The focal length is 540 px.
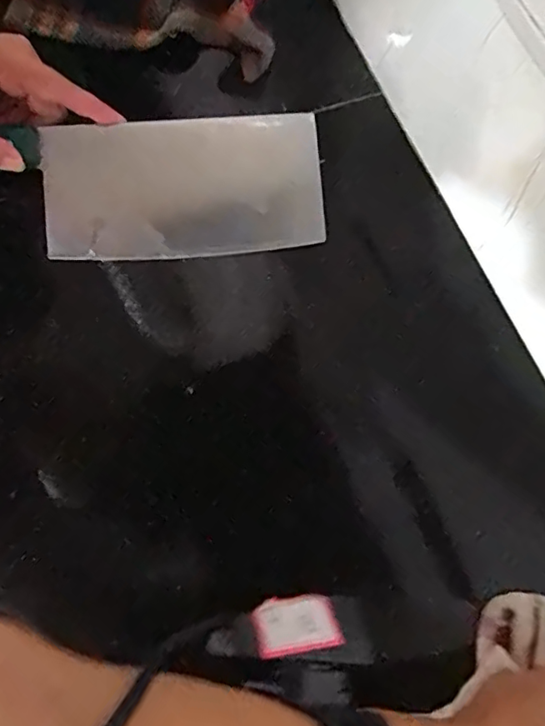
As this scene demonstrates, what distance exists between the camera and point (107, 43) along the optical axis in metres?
0.379

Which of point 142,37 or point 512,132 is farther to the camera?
point 142,37

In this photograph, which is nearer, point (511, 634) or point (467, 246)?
point (511, 634)

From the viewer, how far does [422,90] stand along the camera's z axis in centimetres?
37.6

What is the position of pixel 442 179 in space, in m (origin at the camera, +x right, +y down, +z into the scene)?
(0.120, -0.134, 0.393)

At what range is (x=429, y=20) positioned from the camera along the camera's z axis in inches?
13.46

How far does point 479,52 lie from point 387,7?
101 mm

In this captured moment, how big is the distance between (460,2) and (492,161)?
95mm

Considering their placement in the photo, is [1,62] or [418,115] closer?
[1,62]

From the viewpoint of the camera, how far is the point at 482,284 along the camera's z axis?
0.392 meters

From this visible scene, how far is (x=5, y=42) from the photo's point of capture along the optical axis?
31.1cm

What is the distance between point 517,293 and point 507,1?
6.77 inches

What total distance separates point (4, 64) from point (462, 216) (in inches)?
12.72

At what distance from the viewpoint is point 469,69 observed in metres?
0.330

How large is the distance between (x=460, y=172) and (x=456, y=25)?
9.2cm

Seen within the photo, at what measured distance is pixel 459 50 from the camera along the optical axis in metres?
0.330

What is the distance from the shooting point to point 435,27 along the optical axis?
0.340 metres

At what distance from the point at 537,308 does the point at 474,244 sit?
0.201 feet

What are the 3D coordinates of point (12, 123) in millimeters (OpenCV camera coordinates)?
(-178, -164, 338)

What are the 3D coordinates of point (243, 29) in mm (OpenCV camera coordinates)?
(-21, -246, 375)

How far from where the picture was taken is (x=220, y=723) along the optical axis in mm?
211
